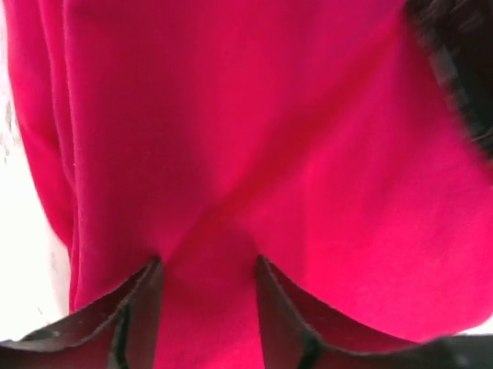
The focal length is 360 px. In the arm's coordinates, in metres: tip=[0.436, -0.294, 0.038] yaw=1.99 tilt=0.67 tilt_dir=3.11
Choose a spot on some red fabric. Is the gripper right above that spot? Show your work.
Red fabric: pixel (202, 135)
Spot straight below the gripper: (207, 266)
Error right in the picture ≈ -0.001 m
Error up in the picture ≈ 0.053 m
Picture right, in the arm's axes = (cos(yaw), sin(yaw)) = (cos(1.99), sin(1.99)) = (-0.407, 0.913)
Picture up, in the arm's axes = (-sin(yaw), cos(yaw)) = (-0.913, -0.407)
Move = error right · picture right + error up · picture up = -0.001 · (-0.407, 0.913) + 0.053 · (-0.913, -0.407) = (-0.048, -0.022) m
New position = tip + move = (0.436, -0.294) + (-0.048, -0.022) = (0.388, -0.316) m
Distance to move = √((-0.048)² + (-0.022)²) = 0.053 m
Lined up (within 0.02 m)? 0.053 ≥ 0.02, so no
